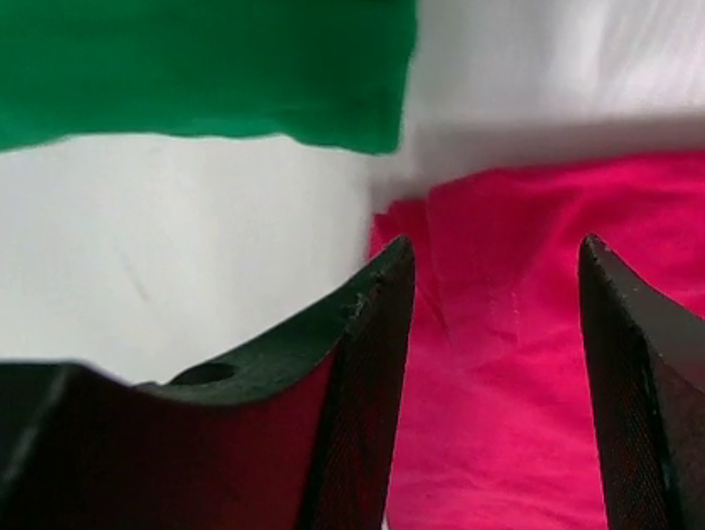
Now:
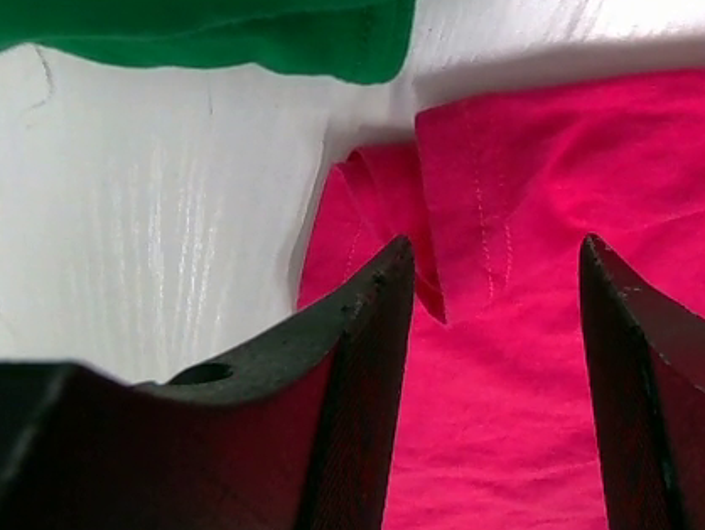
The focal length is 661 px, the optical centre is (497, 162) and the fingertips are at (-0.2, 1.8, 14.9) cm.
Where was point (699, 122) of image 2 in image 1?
out of view
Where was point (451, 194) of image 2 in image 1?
[461, 262]
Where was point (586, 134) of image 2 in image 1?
[590, 208]
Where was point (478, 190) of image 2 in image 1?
[486, 258]
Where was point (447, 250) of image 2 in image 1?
[458, 317]
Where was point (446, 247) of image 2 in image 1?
[457, 314]
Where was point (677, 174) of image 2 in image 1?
[691, 253]
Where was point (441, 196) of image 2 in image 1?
[451, 265]
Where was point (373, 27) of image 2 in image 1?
[363, 112]
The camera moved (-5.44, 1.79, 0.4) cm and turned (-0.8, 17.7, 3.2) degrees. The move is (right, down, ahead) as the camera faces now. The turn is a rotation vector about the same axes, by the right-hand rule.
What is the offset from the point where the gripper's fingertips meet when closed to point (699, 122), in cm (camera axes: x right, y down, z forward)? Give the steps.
Same point in image 1: out of view, so can't triangulate
Depth by eye ≈ 18.2 cm
Right of the camera = (x - centre x) * depth / focal length = (699 - 497) * 18.2 / 661 = 5.6 cm
Down from the camera = (y - centre y) * depth / focal length = (122 - 162) * 18.2 / 661 = -1.1 cm
Offset = (right, down, depth) - fingertips = (5.6, -1.1, 18.2) - (-0.2, 1.8, 14.9) = (5.8, -2.9, 3.3) cm
Would closing now pinch that exact spot? no
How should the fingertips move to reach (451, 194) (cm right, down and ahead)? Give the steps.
Same point in image 1: (461, 262)
Lens distortion: small
With the camera's turn undone = (461, 262) rotated by (0.8, -17.7, -3.2) degrees = (252, 267)
Shift in x = 252 - 451 = -199 px
Pixels from centre = 252 - 497 = -245 px
Depth = (focal length * move right - pixels from centre * move ahead) / shift = (661 * (-5.44) - (-245) * 0.4) / (-199) = (-3595.84 - (-98)) / (-199) = -3497.84 / (-199) = 17.6 cm
Right of the camera = (x - centre x) * depth / focal length = (451 - 497) * 17.6 / 661 = -1.2 cm
Down from the camera = (y - centre y) * depth / focal length = (194 - 162) * 17.6 / 661 = 0.9 cm
Offset = (right, down, depth) - fingertips = (-1.2, 0.9, 17.6) - (-0.2, 1.8, 14.9) = (-1.0, -0.9, 2.7) cm
Would closing now pinch that exact spot? no
